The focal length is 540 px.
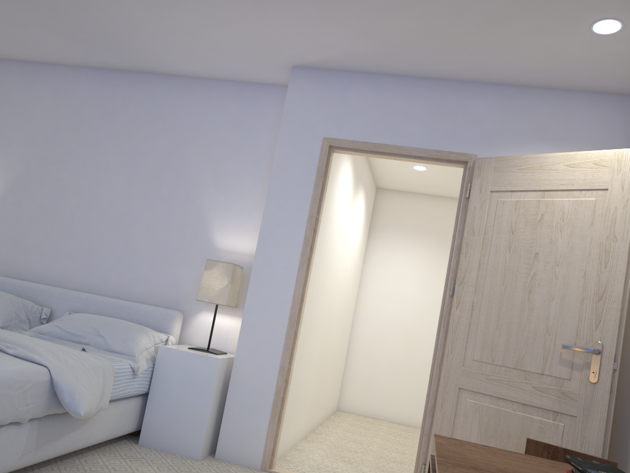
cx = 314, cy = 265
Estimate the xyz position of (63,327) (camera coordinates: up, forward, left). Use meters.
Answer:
(-0.38, 3.34, 1.54)

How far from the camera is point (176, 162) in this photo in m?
3.92

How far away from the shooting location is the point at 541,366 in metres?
2.70

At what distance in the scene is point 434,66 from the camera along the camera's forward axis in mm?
3181

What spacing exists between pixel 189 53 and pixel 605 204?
2.68 metres

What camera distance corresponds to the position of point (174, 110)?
3.98 meters

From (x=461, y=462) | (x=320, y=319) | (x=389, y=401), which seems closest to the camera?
(x=461, y=462)

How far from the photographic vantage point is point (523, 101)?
3200 mm

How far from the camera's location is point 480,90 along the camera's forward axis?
3257 mm

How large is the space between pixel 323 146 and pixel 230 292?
1091 millimetres

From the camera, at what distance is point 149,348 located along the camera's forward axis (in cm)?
336

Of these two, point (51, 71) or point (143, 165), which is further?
point (51, 71)

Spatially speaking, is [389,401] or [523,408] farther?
[389,401]

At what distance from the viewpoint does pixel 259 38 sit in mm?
3235

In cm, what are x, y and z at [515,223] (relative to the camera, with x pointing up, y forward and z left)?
(23, 293, -108)

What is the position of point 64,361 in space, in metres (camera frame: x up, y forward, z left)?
(-0.45, 2.58, 1.18)

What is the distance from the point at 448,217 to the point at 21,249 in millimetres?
4129

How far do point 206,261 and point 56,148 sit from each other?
60.2 inches

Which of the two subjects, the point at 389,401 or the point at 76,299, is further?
the point at 389,401

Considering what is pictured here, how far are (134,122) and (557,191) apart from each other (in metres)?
2.94

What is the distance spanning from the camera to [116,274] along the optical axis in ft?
12.8

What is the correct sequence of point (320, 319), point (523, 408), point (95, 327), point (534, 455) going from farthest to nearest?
point (320, 319) > point (95, 327) > point (523, 408) > point (534, 455)

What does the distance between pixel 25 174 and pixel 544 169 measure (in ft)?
12.0
